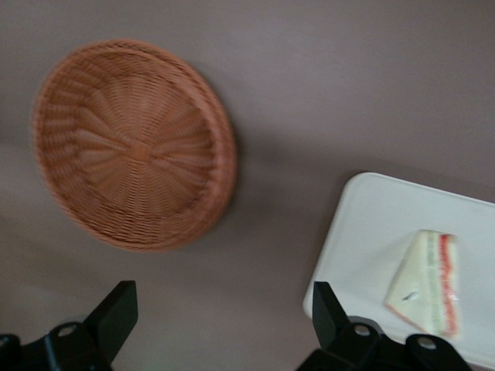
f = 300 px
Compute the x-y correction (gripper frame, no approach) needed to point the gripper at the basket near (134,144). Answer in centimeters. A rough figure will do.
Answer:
left: 16 / up: 7
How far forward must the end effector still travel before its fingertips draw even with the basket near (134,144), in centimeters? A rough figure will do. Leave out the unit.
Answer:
30
